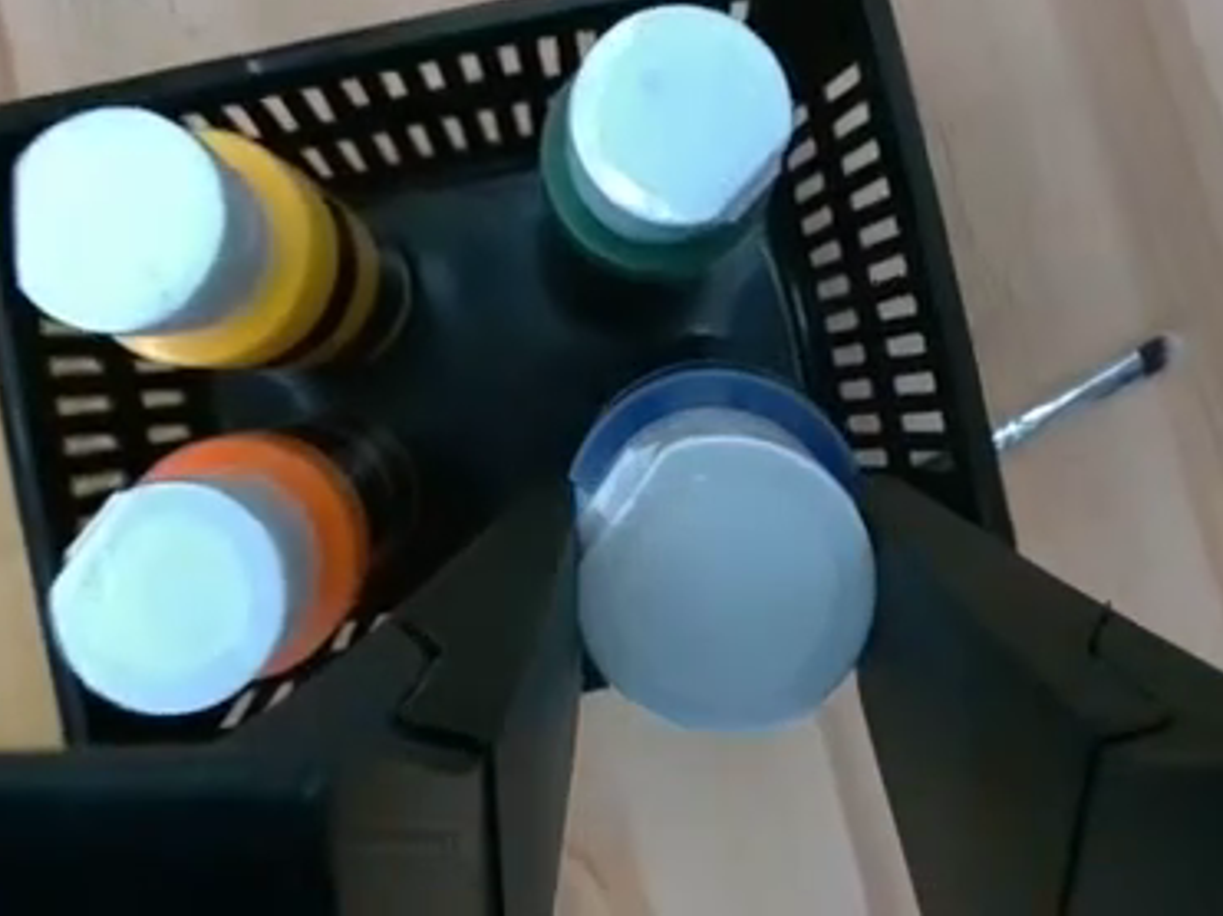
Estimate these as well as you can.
Q: quick one: does the green bottle at <670, 146> move right or left to get to the yellow bottle at <166, 242>?
A: left
Q: Seen from the wrist camera, is moving the green bottle at <670, 146> toward the small black slotted plastic basket at <878, 390> a move to the right or to the left?
A: right
Q: In this photo, with respect to the blue bottle at <716, 551>, does the yellow bottle at <166, 242> appear left or right?
A: left
Q: For a robot that picked up the blue bottle at <716, 551>, which way would it carry it to reach the orange bottle at <199, 591>, left or right in the frame?
A: left
Q: What is the depth of the blue bottle at <716, 551> relative to the small black slotted plastic basket at <878, 390>, as seen from the camera: farther or closer?
A: closer
Q: Is the small black slotted plastic basket at <878, 390> at a larger or smaller distance from the camera than the green bottle at <670, 146>? Say farther or closer.
A: farther
Q: Assuming the orange bottle at <199, 591> stays put, should the green bottle at <670, 146> be carried down or up in the picture to reach it?
A: down
